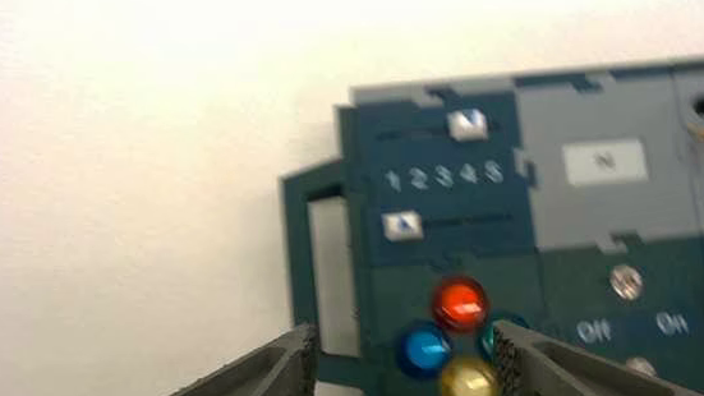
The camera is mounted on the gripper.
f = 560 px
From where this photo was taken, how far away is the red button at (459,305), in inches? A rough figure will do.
12
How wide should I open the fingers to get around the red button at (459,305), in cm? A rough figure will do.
3
